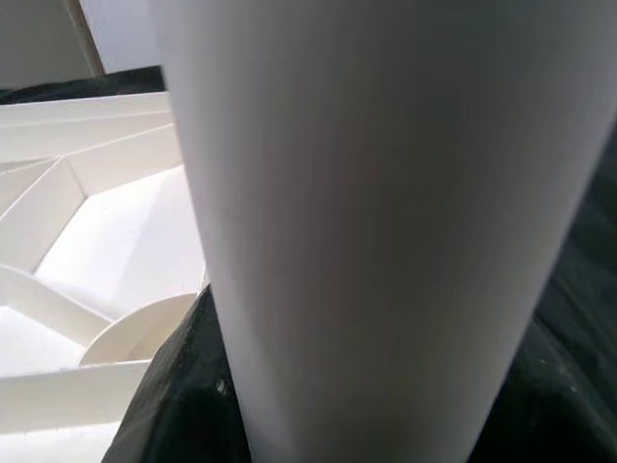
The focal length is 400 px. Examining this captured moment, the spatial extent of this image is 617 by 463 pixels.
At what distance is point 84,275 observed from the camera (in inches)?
8.64

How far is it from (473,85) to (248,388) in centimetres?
5.1

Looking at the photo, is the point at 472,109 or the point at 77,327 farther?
the point at 77,327

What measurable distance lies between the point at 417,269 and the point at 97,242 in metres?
0.240

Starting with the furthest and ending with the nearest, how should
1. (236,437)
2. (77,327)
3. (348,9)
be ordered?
(77,327), (236,437), (348,9)

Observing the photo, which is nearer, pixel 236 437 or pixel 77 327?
pixel 236 437

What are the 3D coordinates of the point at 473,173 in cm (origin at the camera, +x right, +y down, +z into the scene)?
(1.9, -0.7, 4.7)

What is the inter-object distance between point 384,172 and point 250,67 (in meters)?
0.020

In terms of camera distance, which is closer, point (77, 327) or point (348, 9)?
point (348, 9)

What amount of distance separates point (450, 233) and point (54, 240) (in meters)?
0.275

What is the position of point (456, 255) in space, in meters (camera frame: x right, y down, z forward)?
(0.019, 0.003, 0.052)

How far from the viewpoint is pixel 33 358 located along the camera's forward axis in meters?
0.172

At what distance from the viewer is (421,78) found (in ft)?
0.141

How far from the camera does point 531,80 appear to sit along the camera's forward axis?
0.044m

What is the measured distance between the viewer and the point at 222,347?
0.206 feet

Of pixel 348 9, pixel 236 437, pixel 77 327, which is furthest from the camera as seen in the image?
pixel 77 327

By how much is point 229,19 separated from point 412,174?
0.027 meters

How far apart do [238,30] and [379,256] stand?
3.2 cm

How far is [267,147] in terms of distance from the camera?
0.159 feet

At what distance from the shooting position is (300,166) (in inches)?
1.90

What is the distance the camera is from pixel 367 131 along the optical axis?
46mm

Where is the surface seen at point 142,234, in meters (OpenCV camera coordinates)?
(-0.102, 0.002, 0.246)

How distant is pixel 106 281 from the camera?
21.4 cm
